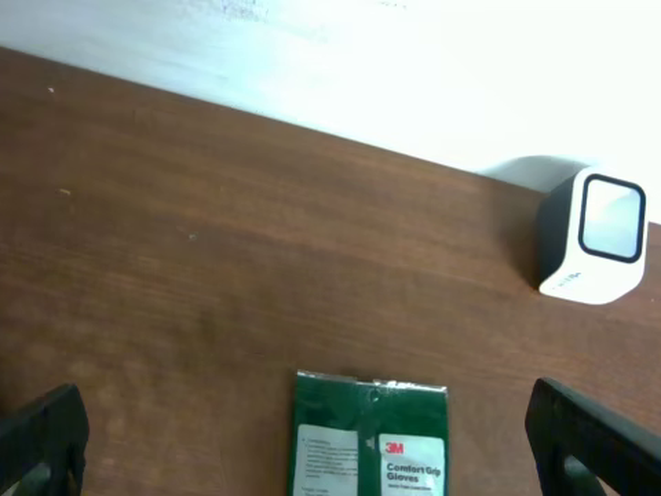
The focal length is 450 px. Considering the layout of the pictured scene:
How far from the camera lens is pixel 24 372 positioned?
345mm

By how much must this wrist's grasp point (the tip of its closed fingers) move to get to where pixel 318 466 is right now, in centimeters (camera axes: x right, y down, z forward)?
(-0.4, 14.3, 26.5)

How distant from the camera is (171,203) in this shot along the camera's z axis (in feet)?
1.446

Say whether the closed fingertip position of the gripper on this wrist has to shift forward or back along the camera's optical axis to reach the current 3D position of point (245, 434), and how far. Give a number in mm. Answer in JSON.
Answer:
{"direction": "forward", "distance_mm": 273}

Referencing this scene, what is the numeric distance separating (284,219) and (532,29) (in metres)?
0.283

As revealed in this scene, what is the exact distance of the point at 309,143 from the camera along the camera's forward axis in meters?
0.515

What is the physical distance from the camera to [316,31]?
0.415 metres

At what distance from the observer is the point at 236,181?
47.1 centimetres

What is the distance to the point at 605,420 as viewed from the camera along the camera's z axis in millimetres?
77

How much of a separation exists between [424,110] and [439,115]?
0.67 inches

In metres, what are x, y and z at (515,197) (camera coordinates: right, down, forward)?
(0.226, -0.061, 0.557)

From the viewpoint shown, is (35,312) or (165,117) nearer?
(35,312)

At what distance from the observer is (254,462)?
0.360 m

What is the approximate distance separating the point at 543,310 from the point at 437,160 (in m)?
0.208

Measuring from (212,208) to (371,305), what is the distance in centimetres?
18.7

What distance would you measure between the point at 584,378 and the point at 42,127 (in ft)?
2.021

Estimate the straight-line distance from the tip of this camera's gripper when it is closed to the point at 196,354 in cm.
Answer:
31.7

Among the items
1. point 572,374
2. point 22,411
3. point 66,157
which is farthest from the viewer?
point 572,374

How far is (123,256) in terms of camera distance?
0.406m

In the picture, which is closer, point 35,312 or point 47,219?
point 35,312

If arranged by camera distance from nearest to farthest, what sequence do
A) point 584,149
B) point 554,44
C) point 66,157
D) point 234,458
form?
point 234,458, point 554,44, point 66,157, point 584,149

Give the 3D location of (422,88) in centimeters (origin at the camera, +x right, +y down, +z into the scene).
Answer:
(9.2, -16.2, 45.9)

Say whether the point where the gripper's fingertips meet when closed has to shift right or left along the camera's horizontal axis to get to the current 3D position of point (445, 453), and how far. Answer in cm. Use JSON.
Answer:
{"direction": "right", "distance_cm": 10.5}

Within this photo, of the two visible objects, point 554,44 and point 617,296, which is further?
point 617,296

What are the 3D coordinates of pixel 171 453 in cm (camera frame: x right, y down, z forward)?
(-12.7, 16.4, 34.8)

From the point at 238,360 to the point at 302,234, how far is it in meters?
0.142

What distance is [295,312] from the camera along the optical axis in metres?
0.425
